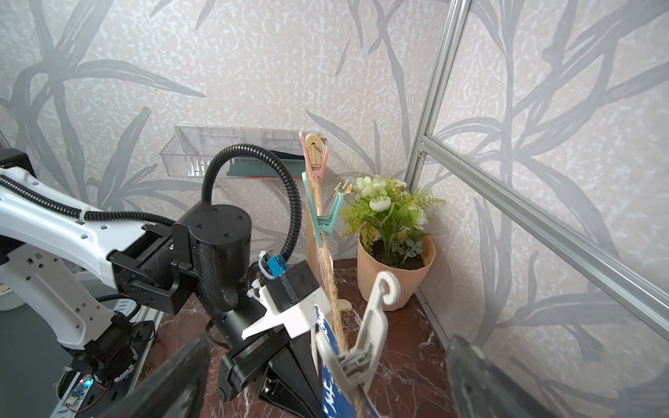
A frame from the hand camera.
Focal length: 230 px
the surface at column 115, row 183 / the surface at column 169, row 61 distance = 33.8 centimeters
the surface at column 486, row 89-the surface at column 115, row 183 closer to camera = the surface at column 486, row 89
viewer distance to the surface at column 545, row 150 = 38.4 centimeters
